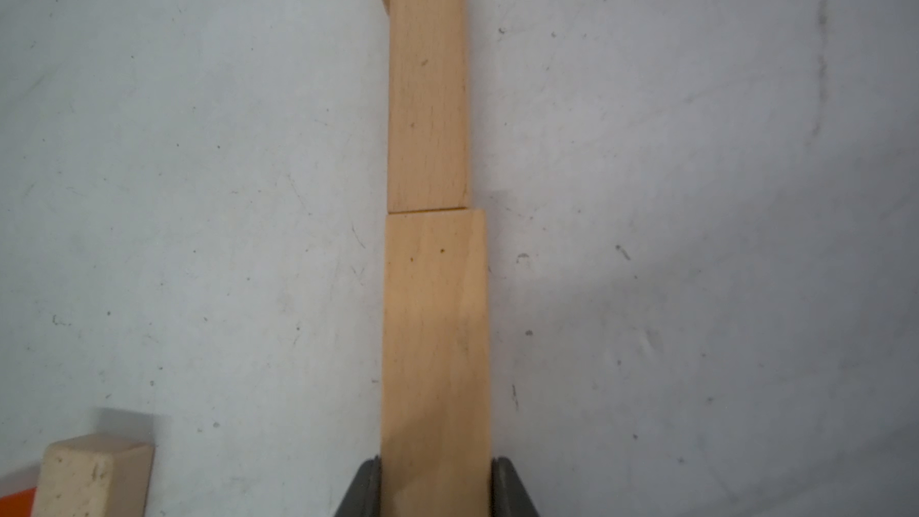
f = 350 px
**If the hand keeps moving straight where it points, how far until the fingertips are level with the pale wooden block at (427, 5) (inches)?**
3

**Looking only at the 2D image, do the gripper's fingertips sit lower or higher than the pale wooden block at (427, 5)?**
lower

